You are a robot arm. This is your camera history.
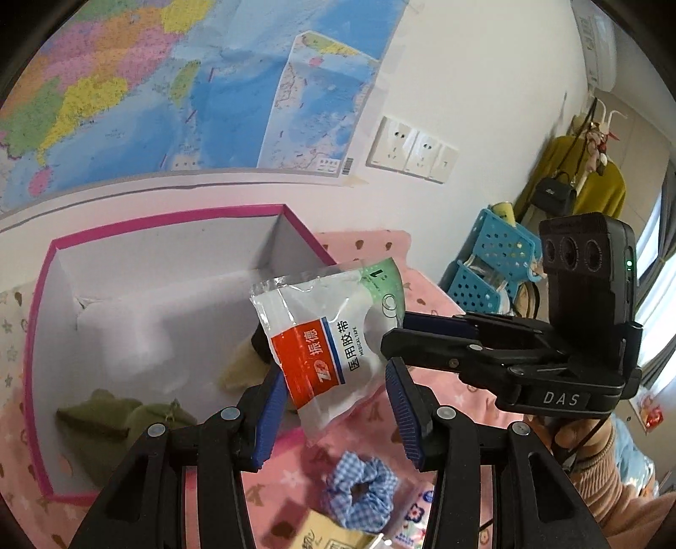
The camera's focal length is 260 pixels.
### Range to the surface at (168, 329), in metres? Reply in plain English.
Depth: 0.247 m.

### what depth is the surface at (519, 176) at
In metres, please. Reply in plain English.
The camera is 0.757 m from the surface at (519, 176).

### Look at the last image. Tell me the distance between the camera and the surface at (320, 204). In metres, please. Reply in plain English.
Looks like 0.383 m.

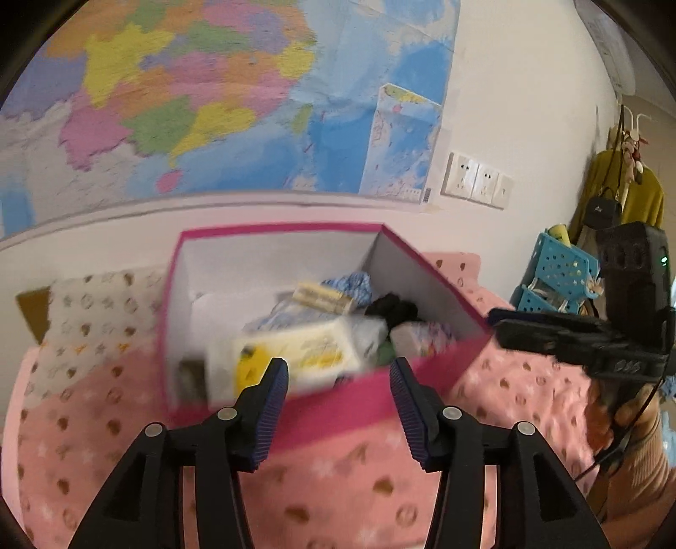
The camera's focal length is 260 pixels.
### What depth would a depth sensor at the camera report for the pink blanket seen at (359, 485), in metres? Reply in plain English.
0.184 m from the camera.

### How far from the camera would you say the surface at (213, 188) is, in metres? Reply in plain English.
Estimated at 0.287 m.

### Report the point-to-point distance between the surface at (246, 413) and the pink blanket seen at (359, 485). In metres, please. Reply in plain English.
Roughly 0.174 m.

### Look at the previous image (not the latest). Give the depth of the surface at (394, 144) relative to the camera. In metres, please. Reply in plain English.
Roughly 0.364 m from the viewpoint.

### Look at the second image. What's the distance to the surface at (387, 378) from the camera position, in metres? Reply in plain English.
It's 0.176 m away.

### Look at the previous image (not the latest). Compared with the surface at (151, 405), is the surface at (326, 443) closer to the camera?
no

